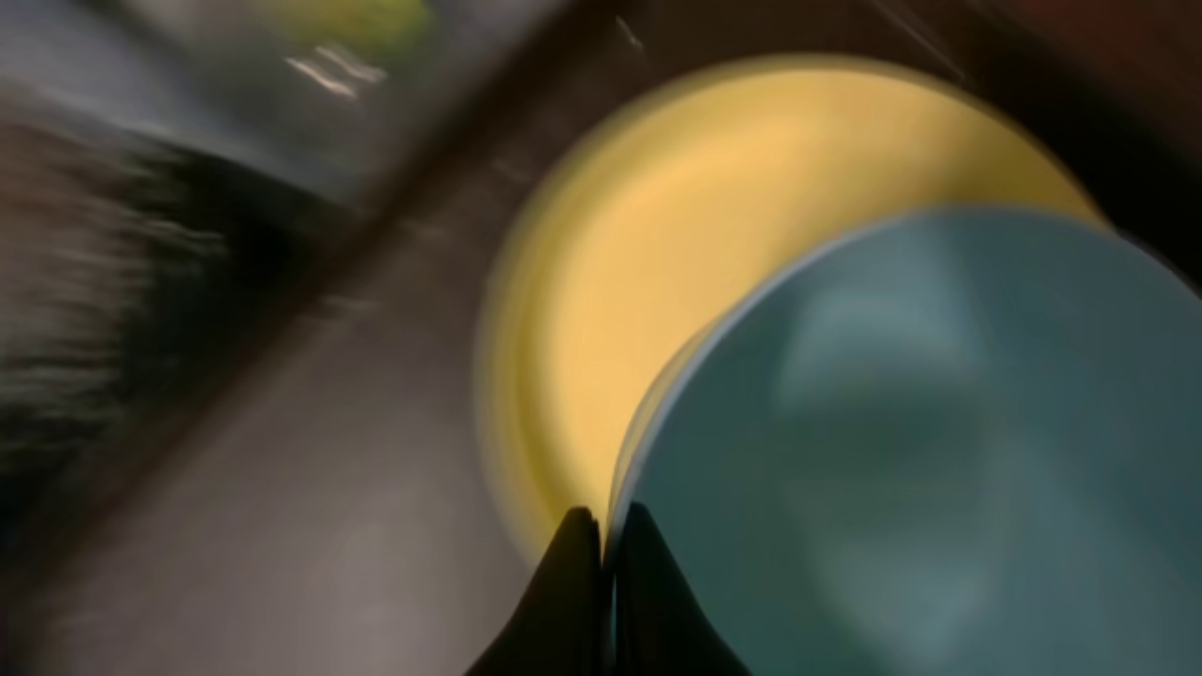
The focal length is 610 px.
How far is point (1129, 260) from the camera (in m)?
0.115
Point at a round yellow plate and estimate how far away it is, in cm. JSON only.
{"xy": [782, 149], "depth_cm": 20.2}
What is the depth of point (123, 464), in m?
0.225
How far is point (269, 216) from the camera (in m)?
0.220
